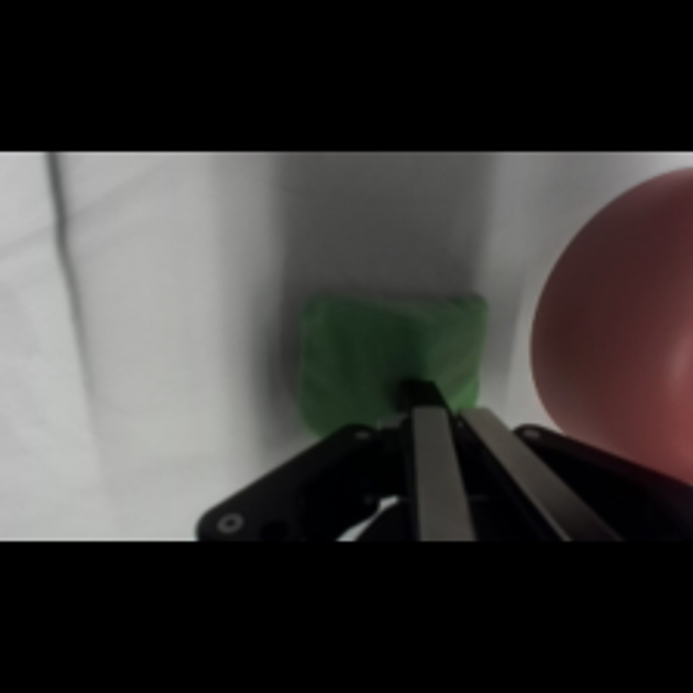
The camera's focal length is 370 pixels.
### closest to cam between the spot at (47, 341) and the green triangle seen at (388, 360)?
green triangle seen at (388, 360)

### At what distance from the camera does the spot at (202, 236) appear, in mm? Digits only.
182

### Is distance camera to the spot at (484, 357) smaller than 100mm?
no

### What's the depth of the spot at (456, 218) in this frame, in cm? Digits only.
19.1

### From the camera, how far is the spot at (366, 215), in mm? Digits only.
186

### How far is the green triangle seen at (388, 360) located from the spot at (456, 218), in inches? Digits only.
3.4

